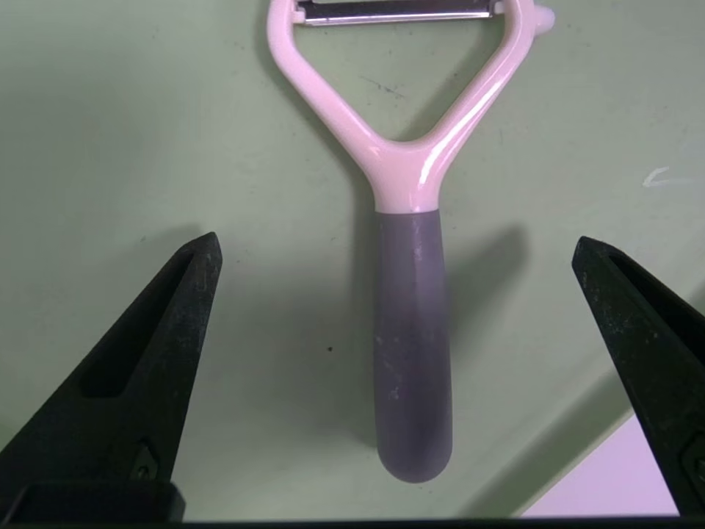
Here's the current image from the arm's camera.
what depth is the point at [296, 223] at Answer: 139mm.
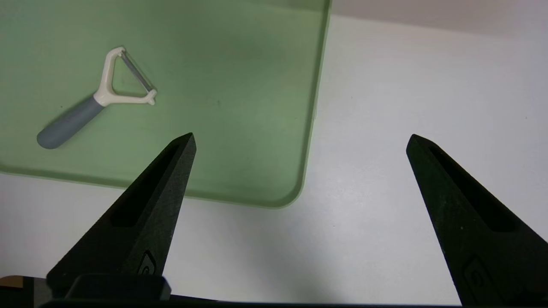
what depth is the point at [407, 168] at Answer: 334mm.
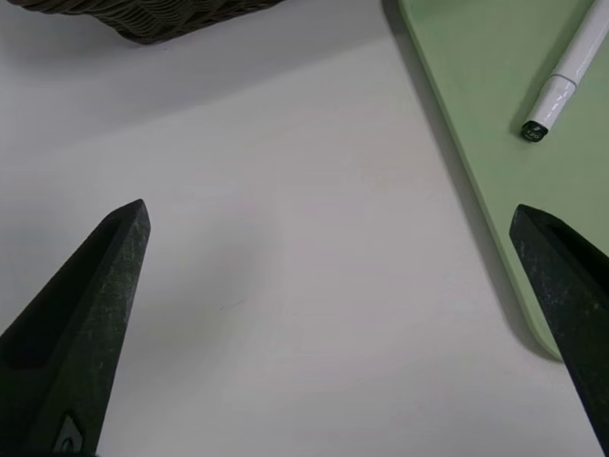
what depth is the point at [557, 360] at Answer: 267mm.
